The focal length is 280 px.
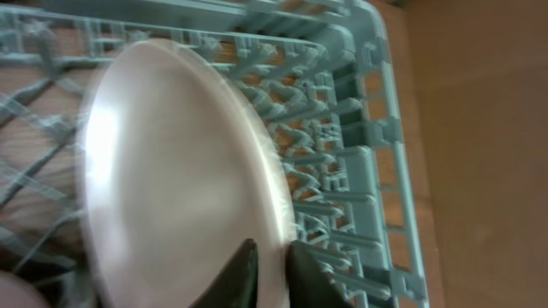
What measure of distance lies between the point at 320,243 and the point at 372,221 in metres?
0.070

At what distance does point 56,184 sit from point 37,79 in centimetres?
8.2

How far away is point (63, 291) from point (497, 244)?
1.857ft

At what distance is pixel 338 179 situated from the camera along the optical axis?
36.8cm

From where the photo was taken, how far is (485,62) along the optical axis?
1.409 feet

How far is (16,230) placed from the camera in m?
0.200

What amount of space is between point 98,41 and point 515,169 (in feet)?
1.823

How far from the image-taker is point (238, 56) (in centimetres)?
30.5

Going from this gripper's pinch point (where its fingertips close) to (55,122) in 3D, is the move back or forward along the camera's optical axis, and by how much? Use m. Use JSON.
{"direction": "forward", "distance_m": 0.124}

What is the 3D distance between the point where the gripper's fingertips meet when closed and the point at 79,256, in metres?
0.200

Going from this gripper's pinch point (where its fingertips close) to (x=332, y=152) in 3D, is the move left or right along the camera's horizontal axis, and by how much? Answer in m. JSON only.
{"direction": "right", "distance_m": 0.081}

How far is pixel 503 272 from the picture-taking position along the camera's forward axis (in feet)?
1.428

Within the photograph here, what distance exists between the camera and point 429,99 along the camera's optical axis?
49.7cm

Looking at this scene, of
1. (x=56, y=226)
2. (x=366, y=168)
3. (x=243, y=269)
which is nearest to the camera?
(x=243, y=269)

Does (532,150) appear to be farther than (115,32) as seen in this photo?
Yes

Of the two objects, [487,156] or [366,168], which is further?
[487,156]

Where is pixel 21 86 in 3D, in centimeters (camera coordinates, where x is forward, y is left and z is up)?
(20.7, 18.8, 5.0)

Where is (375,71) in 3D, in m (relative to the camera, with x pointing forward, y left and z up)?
(0.335, -0.126, 0.099)

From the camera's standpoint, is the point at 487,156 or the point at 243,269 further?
the point at 487,156

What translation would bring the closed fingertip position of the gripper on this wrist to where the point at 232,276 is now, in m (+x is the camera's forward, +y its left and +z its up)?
(-0.028, 0.009, 0.005)

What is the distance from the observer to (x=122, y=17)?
23.3cm

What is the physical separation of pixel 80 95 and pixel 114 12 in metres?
0.074

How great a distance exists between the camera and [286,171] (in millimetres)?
335

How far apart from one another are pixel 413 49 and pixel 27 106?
0.563 metres

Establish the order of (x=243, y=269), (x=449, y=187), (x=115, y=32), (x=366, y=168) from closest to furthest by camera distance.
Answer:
(x=243, y=269)
(x=115, y=32)
(x=366, y=168)
(x=449, y=187)

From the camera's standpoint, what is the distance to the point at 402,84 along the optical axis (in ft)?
1.632

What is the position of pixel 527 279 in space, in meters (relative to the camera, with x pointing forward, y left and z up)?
(0.414, -0.383, -0.190)
